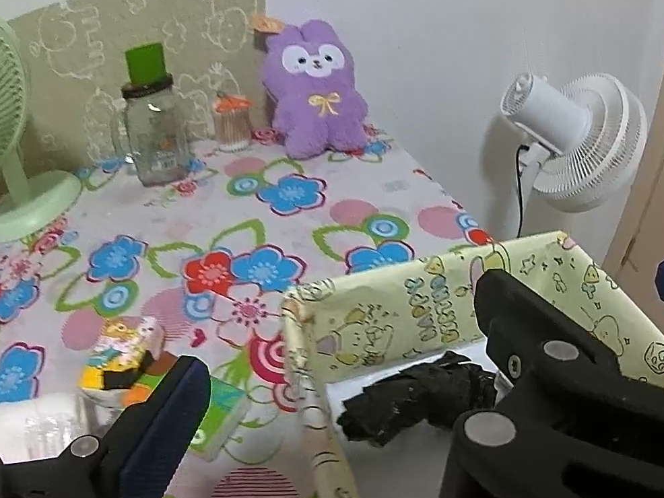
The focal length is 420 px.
Suppose the image is cut down the middle and the two halves trade places. Would the green lid then sit in the left-hand half?

No

If the purple plush bunny started tipping sideways toward the green lid, which side of the purple plush bunny, left or right as the camera sees it, would need a brace?

Left

